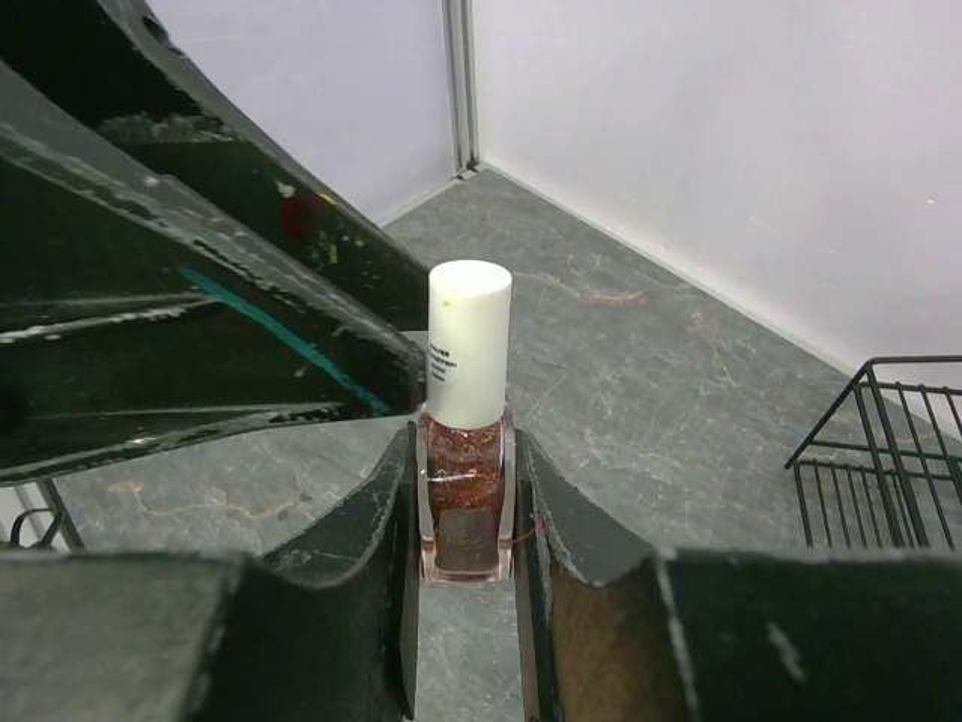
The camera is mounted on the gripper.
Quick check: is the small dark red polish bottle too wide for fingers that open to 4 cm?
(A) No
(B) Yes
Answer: A
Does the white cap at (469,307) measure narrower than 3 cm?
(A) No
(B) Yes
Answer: B
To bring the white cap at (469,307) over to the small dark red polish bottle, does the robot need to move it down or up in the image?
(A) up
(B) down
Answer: B
